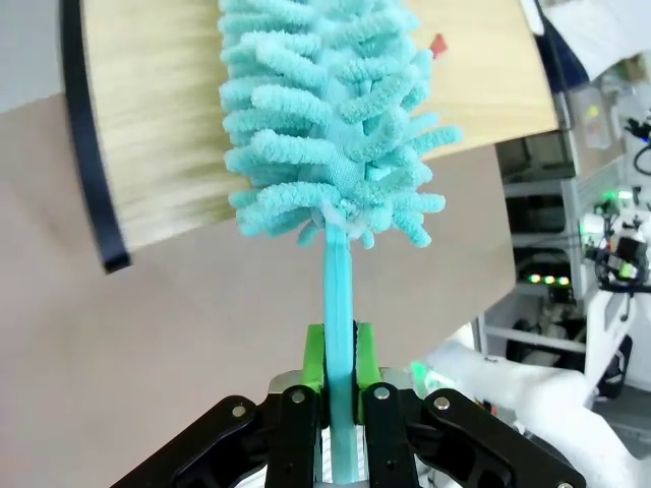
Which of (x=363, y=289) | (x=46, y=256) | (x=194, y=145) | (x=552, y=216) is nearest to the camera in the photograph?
(x=194, y=145)

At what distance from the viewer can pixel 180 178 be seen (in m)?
0.137

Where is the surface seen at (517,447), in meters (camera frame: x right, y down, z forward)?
(0.047, 0.048, 0.077)

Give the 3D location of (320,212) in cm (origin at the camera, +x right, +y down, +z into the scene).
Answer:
(-0.4, -1.6, 11.8)

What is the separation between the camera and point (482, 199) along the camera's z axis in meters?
0.800

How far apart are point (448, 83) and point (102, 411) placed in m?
0.536

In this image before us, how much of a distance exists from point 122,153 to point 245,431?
11.1 cm

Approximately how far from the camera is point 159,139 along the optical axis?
0.131 m

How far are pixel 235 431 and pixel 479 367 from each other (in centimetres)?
88.3

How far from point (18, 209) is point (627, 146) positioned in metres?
3.356

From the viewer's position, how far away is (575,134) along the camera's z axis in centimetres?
142.6

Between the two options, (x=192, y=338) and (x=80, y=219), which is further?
(x=192, y=338)

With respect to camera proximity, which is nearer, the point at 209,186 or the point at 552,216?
the point at 209,186

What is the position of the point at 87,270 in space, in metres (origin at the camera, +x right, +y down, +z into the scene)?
(-0.308, 0.012, 0.392)

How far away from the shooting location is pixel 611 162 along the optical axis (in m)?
1.840

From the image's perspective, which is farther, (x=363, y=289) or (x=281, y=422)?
(x=363, y=289)

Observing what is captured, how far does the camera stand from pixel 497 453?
77 millimetres

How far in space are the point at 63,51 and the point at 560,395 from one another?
854mm

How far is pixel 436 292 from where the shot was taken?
2.367 ft

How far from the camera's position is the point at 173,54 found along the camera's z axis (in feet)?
0.425

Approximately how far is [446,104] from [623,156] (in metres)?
2.983

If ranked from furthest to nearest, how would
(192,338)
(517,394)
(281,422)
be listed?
1. (517,394)
2. (192,338)
3. (281,422)

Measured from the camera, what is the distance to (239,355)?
0.496 meters
